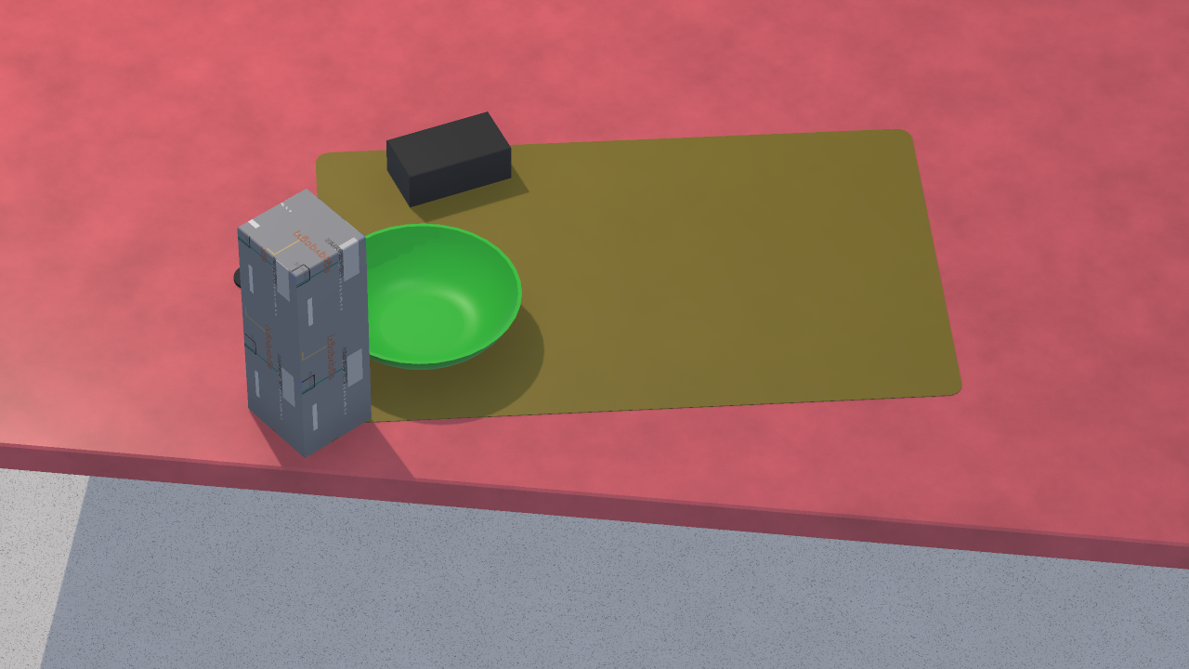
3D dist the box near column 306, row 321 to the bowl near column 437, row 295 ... 0.24 m.
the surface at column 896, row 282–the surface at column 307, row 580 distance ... 0.89 m.
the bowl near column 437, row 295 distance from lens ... 3.29 m.
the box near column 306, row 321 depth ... 3.07 m.
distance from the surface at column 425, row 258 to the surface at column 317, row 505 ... 0.79 m.
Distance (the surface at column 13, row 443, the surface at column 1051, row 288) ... 0.84 m.
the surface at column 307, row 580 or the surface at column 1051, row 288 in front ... The surface at column 1051, row 288.
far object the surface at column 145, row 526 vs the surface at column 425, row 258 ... The surface at column 145, row 526.
